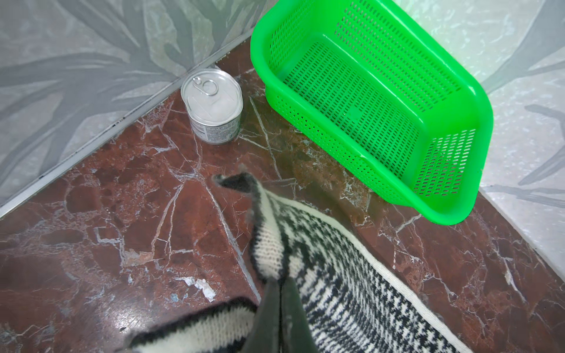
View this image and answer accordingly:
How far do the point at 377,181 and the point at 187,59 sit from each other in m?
0.367

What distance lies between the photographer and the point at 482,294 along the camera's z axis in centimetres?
37.2

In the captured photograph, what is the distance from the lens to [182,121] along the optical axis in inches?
11.60

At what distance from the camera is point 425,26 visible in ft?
1.100

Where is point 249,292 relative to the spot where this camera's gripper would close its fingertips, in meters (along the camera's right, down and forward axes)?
(-0.043, 0.099, 0.174)

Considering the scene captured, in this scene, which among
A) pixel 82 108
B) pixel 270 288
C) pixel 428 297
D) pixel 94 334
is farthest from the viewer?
pixel 428 297

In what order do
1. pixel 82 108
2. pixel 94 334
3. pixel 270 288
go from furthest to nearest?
pixel 82 108, pixel 94 334, pixel 270 288

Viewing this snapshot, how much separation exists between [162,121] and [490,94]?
539 mm

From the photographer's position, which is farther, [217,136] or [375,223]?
[375,223]

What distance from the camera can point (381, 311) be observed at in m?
0.198

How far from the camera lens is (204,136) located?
27.9cm

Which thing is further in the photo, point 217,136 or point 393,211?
point 393,211

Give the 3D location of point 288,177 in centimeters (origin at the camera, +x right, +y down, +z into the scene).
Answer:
(1.1, 0.3, 32.0)

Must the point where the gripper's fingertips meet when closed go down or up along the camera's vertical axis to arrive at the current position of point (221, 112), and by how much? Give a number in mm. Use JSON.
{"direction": "up", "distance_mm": 125}

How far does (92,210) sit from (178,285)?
13.7cm

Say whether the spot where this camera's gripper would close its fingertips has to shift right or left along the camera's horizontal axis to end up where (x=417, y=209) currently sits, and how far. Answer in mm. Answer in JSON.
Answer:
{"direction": "right", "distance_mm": 177}

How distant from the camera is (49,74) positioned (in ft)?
0.686

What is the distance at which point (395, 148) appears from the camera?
382 mm

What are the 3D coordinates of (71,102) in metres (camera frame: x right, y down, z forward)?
(-0.260, -0.085, 0.245)

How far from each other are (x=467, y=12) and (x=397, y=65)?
103 millimetres

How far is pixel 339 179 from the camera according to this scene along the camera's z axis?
0.344 metres

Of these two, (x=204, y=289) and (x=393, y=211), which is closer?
(x=204, y=289)

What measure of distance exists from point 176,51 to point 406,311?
45.2cm

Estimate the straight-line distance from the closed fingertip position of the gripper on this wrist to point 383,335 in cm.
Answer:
17.5

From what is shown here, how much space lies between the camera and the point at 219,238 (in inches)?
10.80

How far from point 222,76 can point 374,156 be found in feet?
0.935

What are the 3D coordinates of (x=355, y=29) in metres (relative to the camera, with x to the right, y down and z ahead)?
(0.138, -0.254, 0.366)
